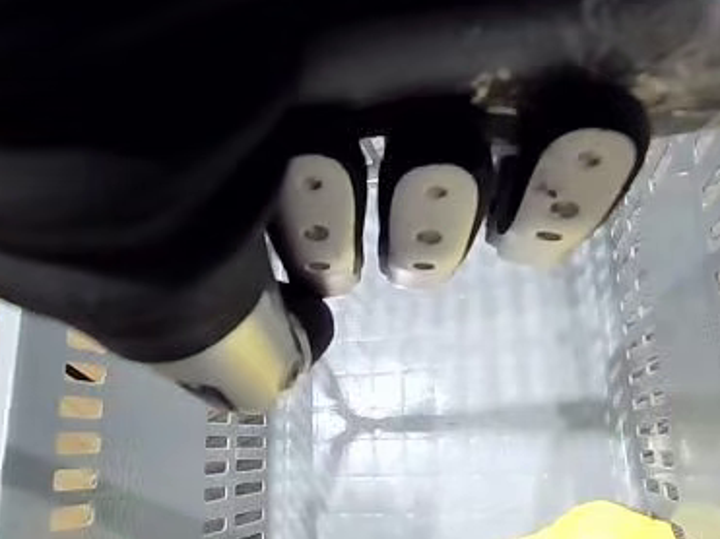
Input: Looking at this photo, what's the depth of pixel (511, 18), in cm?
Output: 6.8
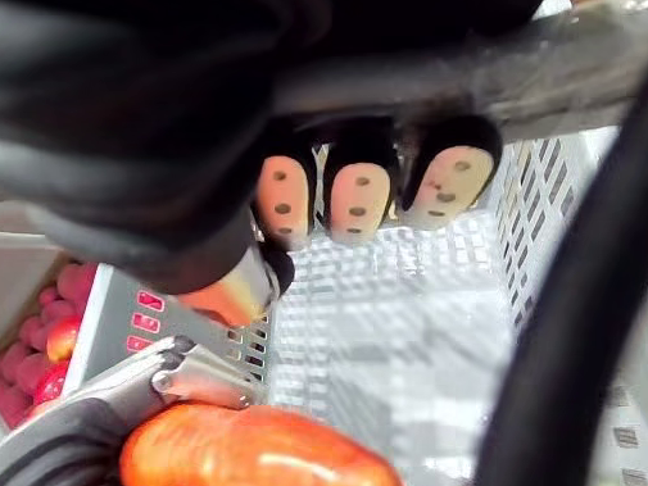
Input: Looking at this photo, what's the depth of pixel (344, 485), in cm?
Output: 8.9
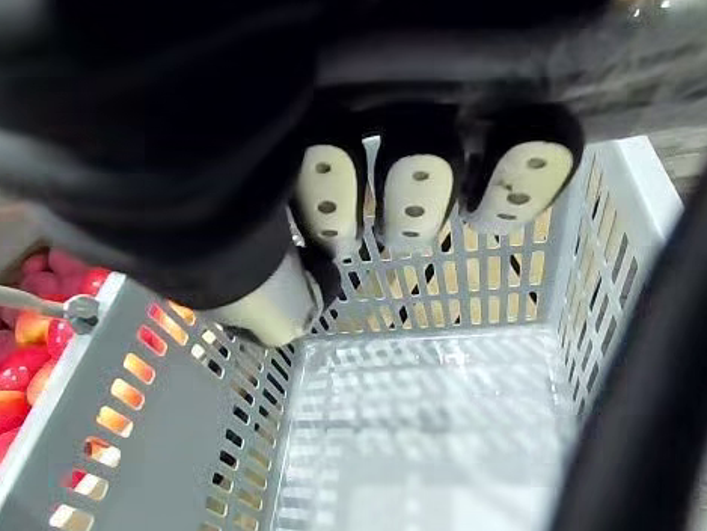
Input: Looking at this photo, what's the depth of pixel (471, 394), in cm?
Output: 34.7
